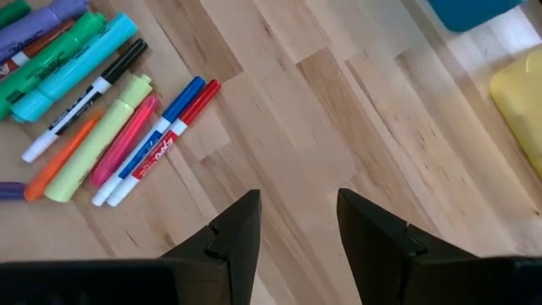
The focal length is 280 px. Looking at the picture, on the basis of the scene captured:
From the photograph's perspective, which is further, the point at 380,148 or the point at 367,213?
the point at 380,148

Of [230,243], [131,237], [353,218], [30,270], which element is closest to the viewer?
[30,270]

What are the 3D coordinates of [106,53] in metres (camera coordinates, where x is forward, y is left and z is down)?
(0.235, 0.145, -0.085)

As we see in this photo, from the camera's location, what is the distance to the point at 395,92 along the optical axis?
275mm

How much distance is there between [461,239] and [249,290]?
0.891 ft

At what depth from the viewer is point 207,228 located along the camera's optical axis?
0.234ft

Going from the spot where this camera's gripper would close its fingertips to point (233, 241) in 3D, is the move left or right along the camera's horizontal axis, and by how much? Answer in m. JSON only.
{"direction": "left", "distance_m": 0.020}

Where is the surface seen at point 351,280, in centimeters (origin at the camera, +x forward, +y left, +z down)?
(25.3, -7.2, 11.8)

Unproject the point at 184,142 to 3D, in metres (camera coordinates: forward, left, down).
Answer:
(0.246, 0.081, -0.009)

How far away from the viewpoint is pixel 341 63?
0.271 meters

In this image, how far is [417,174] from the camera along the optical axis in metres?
0.270

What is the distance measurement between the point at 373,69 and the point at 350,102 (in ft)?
0.140

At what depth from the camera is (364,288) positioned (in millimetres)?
80

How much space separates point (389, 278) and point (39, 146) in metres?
0.274

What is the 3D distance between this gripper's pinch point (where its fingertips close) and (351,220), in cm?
2.4

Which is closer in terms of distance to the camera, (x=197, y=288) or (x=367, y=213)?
(x=197, y=288)

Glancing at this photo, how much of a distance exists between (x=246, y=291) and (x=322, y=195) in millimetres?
186

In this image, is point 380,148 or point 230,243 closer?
point 230,243

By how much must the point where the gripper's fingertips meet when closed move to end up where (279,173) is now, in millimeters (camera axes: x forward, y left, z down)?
(145, 5, 0)

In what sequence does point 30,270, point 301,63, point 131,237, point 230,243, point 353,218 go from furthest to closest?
1. point 301,63
2. point 131,237
3. point 353,218
4. point 230,243
5. point 30,270

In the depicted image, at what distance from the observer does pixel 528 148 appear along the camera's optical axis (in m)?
0.280

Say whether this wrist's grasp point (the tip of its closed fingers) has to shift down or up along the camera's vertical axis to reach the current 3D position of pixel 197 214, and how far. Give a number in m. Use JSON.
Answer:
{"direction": "down", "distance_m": 0.036}

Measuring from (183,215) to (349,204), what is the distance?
7.34 inches

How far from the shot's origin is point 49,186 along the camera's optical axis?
0.216m

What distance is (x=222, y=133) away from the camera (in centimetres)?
25.1

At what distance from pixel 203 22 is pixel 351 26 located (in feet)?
0.477

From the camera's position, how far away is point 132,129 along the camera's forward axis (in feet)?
0.766
